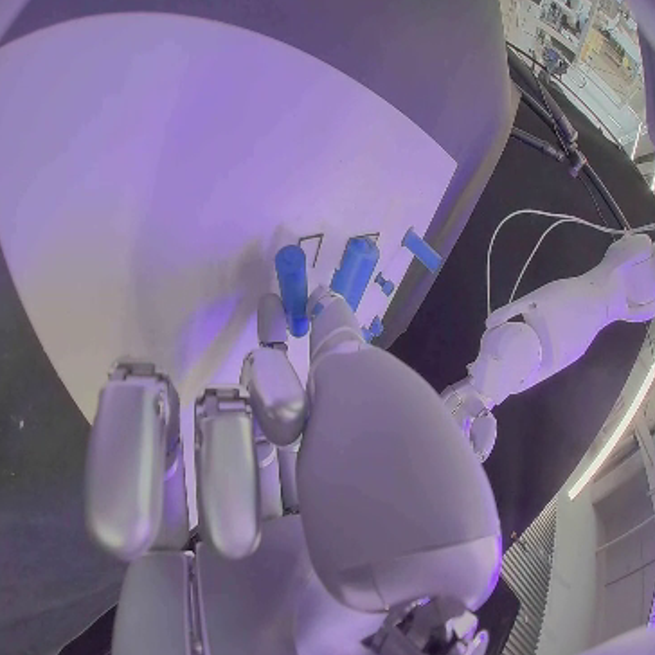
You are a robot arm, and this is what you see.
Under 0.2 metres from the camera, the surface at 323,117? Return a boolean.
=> true
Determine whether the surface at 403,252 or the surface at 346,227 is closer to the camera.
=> the surface at 346,227
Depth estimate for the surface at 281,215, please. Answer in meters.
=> around 0.115 metres
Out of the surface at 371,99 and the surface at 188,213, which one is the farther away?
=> the surface at 371,99
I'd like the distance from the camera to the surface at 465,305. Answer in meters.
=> around 0.644 metres
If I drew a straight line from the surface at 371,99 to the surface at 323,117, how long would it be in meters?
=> around 0.036 metres
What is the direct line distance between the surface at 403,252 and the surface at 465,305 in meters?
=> around 0.475 metres
